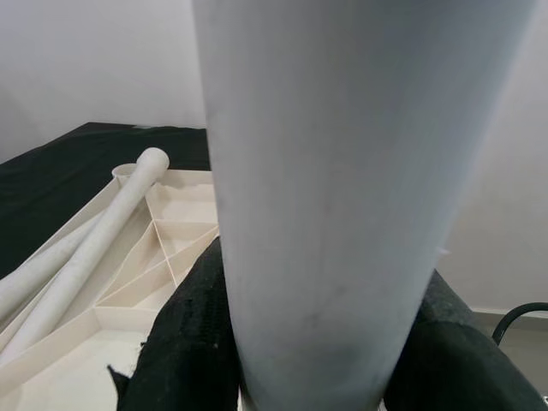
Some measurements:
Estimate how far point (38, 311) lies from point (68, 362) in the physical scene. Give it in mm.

59 millimetres.

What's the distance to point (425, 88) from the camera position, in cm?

4.5 centimetres.

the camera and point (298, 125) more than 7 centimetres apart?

No.

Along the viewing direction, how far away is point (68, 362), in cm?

29.6 centimetres.

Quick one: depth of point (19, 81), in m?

0.786 metres.

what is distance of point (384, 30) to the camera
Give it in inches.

1.6 inches.

